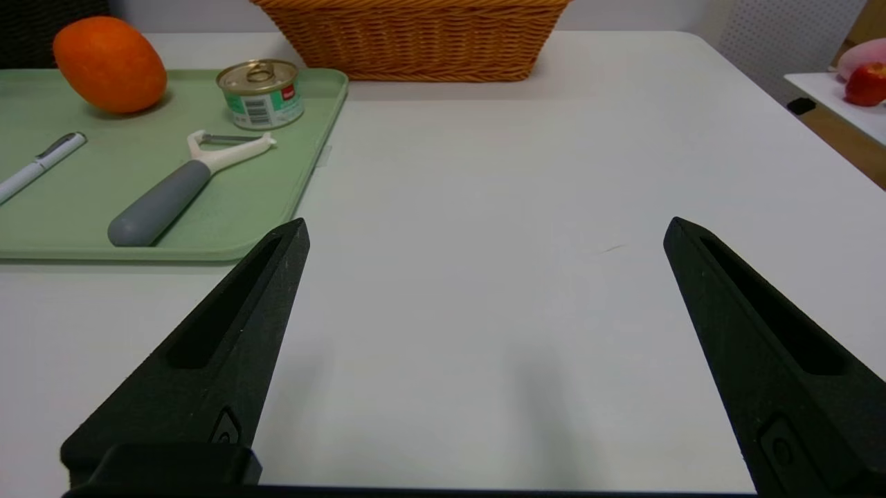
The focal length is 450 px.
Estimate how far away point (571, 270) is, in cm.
24.9
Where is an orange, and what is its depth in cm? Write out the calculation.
Position in the image: (109, 61)
Opposite edges: (75, 90), (145, 39)
Size in the image = √((145 - 75)² + (90 - 39)²) = 87 px
Real size ≈ 6.9 cm
Depth = focal length · real size / size in the image = 450 · 6.9 / 87 = 35.7 cm
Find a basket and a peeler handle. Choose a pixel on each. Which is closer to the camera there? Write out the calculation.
Basket: at (389, 40), depth ≈ 41.7 cm
Peeler handle: at (140, 223), depth ≈ 25.4 cm
Comparison: 25.4 < 41.7
Closer to the camera: peeler handle
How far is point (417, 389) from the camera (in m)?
0.193
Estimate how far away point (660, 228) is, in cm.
27.8
